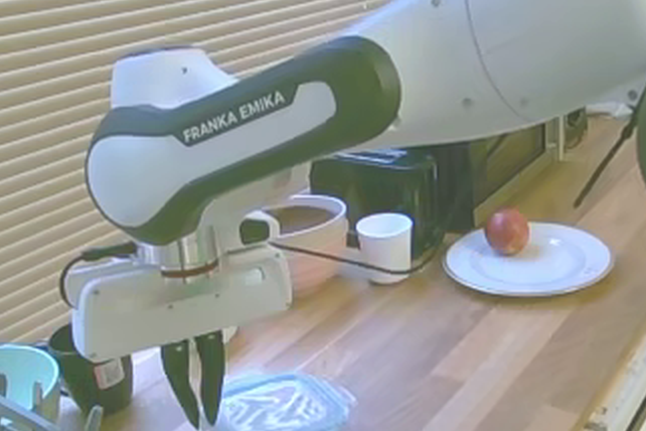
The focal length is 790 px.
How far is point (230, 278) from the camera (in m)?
0.743
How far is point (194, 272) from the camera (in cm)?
70.2
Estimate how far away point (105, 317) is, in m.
0.681
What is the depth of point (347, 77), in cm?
46.4
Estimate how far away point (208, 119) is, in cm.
50.5
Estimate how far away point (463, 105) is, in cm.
47.5
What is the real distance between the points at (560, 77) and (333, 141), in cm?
14.0
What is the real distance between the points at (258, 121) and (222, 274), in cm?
27.4
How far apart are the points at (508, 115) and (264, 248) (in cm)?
33.5
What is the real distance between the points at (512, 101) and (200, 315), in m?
0.391
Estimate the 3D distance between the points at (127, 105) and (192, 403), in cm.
28.7
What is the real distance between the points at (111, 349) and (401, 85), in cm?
38.5
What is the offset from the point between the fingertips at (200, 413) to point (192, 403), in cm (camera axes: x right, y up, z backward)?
-0.2, 1.3, 2.1
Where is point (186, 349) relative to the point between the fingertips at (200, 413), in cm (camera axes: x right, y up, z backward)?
-0.2, 6.7, 4.1
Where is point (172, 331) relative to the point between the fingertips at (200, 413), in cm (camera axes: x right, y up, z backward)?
-0.8, 8.5, 6.2
